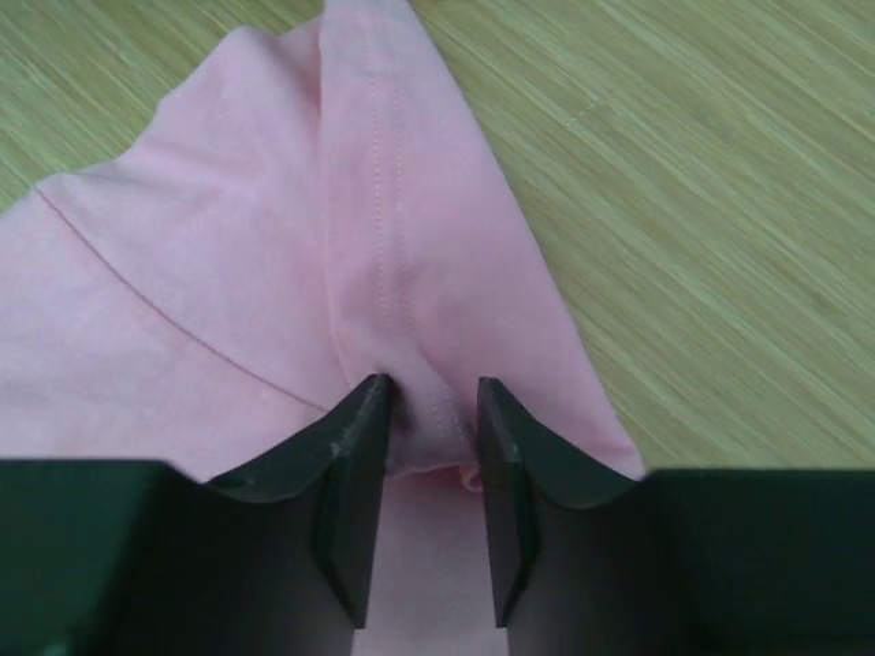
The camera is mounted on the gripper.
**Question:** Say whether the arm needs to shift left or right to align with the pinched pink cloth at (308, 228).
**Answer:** left

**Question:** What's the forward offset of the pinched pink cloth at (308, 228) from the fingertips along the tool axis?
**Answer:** roughly 1.8in

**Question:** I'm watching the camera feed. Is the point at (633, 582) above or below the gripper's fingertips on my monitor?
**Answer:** below

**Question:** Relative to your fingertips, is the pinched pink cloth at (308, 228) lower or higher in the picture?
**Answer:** higher

